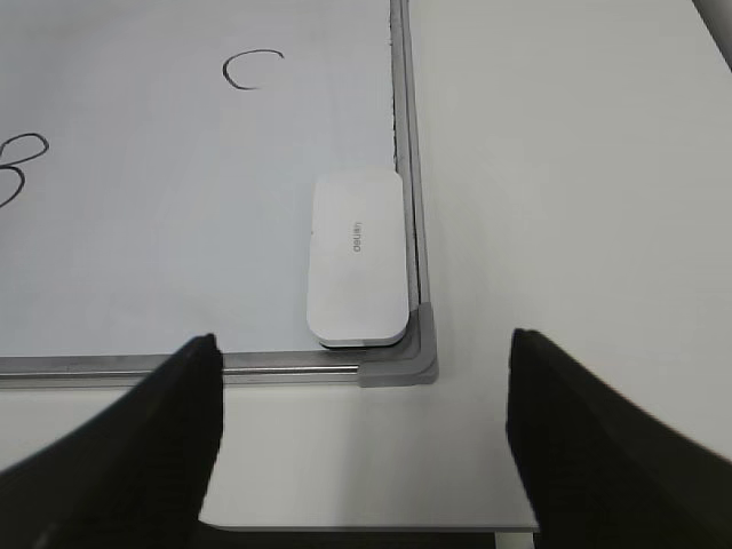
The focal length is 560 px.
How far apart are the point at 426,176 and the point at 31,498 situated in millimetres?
385

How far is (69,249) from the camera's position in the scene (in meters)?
0.400

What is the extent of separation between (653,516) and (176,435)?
0.234ft

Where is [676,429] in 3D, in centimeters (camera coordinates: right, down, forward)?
(17.1, 9.8, 31.5)

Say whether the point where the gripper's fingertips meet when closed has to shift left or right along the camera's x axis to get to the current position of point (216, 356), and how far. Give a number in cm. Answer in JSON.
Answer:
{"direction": "left", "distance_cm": 3.0}

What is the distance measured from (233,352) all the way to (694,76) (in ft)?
1.436

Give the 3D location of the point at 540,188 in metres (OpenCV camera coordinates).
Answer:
(0.128, -0.049, 0.419)

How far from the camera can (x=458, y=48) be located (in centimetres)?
51.6

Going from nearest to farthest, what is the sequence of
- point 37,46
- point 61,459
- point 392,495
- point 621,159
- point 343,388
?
point 61,459 → point 392,495 → point 343,388 → point 621,159 → point 37,46

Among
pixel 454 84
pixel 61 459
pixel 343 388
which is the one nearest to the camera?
pixel 61 459

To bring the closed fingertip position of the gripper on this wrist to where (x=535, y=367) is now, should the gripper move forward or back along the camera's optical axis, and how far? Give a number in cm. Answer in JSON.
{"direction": "back", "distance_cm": 2.1}

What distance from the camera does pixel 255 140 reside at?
0.454 m

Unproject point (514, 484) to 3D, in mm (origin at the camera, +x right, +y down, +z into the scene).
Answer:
(78, 124, 304)

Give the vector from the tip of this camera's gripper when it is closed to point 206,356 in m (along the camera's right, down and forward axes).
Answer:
(-0.030, -0.006, -0.014)

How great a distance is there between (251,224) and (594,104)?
29.6 centimetres

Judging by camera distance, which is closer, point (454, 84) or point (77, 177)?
point (77, 177)

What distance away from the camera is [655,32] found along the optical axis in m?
0.515

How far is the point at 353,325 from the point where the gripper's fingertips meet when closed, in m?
0.213

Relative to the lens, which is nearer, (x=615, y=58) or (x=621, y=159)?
(x=621, y=159)

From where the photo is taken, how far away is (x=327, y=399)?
0.335 meters

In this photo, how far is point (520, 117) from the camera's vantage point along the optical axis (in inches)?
18.19

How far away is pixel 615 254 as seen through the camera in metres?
0.382

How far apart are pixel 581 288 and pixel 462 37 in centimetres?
27.9

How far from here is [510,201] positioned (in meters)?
0.413

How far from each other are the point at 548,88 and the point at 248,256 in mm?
290

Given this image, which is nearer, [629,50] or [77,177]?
[77,177]

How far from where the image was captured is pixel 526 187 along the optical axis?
42.0cm
